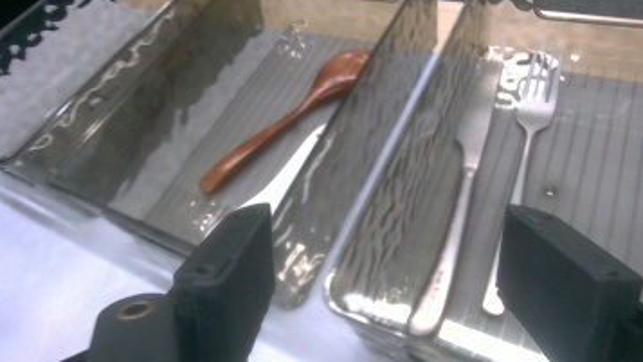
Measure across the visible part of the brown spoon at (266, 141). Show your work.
Physical size ≈ 17.0 cm
Opposite edges: (210, 193), (365, 50)
Size in the image = √((365 − 210)² + (193 − 50)²) = 211 px
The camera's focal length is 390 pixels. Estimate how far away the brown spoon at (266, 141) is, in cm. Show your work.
Distance = focal length × physical size ÷ size in the image = 390 × 17.0 ÷ 211 = 31.4 cm
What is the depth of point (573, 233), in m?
0.08
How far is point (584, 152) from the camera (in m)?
0.25
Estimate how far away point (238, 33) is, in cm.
34.6
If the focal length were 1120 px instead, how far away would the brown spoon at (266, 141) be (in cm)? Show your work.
Distance = focal length × physical size ÷ size in the image = 1120 × 17.0 ÷ 211 = 90.2 cm
